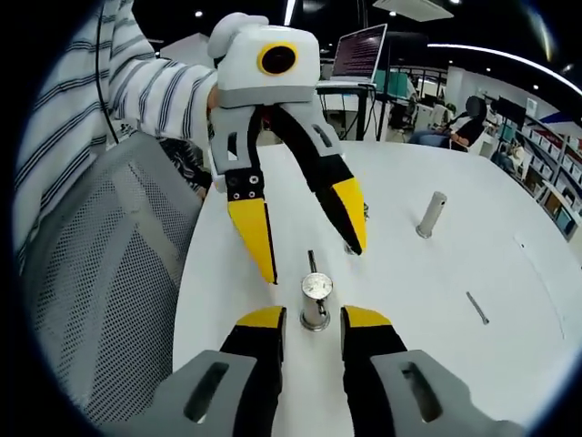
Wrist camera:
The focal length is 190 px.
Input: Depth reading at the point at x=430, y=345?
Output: 12.3 centimetres
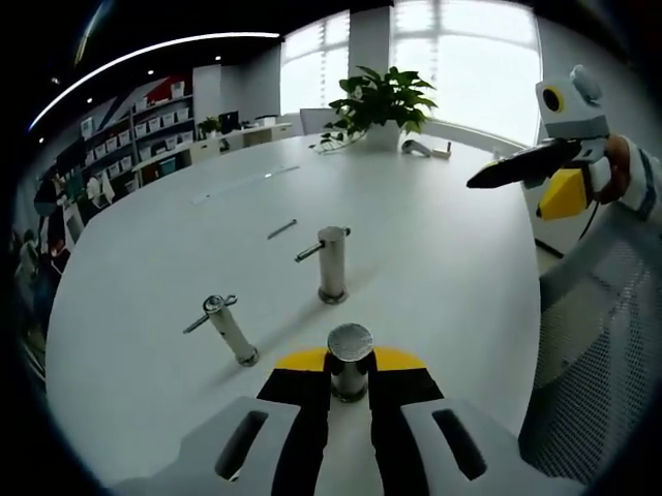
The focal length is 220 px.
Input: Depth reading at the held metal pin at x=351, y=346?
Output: 9.0 centimetres
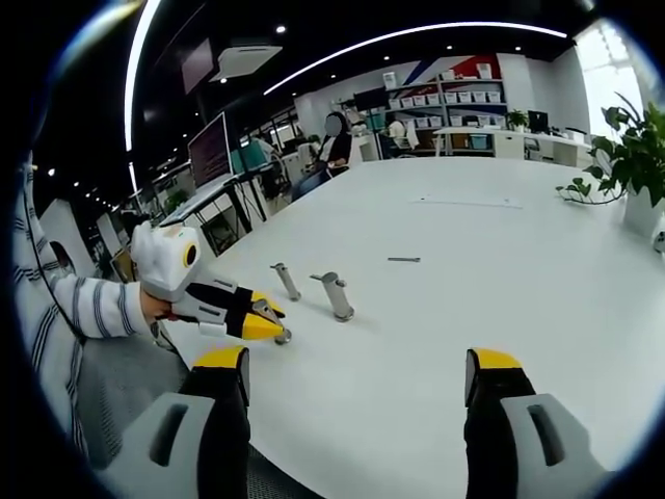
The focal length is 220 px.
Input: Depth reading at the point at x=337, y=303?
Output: 25.6 centimetres
